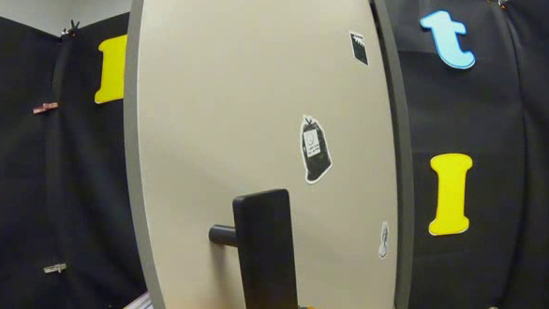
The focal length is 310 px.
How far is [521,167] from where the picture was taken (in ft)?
2.433

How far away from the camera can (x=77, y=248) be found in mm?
899

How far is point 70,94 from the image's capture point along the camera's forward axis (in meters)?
0.984

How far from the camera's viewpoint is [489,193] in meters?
0.753

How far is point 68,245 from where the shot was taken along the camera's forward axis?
902 mm

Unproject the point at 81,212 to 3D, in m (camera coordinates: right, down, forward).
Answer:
(-0.691, 0.217, 0.921)

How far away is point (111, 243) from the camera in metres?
0.901

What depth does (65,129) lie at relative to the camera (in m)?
0.963

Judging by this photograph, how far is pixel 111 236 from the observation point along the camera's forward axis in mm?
903

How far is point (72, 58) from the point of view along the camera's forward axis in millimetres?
1005
